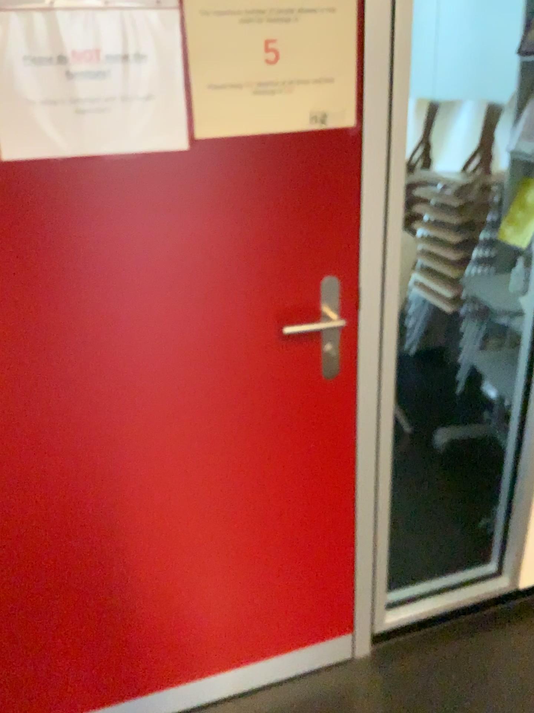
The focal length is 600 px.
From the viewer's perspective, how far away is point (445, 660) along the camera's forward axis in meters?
1.68

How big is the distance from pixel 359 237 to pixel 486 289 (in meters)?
1.64

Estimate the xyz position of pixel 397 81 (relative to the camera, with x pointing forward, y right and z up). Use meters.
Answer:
(1.10, 0.24, 0.49)

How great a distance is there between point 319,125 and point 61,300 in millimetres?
562

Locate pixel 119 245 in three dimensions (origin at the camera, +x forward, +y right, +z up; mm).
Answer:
(1070, -259, 183)

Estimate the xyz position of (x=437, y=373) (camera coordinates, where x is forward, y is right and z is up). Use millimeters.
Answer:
(3193, 903, -129)

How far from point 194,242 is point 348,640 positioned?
1.19m

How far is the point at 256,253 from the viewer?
1153mm

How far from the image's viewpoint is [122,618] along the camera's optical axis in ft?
4.59

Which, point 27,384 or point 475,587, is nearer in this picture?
point 27,384

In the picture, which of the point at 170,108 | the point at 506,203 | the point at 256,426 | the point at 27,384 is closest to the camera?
the point at 170,108

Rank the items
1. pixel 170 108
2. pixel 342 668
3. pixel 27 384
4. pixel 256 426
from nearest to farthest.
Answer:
pixel 170 108 < pixel 27 384 < pixel 256 426 < pixel 342 668

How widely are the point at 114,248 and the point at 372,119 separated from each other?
0.53 meters

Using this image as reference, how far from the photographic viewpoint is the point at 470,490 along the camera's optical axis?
7.70 ft

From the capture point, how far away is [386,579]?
1952 mm

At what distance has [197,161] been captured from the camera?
1055 mm

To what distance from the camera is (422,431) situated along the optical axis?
275 centimetres

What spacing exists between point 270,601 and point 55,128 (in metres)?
1.19

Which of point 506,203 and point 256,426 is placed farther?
point 506,203

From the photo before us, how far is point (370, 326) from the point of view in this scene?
4.23 ft

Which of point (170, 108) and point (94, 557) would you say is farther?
point (94, 557)

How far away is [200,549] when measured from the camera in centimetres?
139

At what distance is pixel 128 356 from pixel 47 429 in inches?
8.3
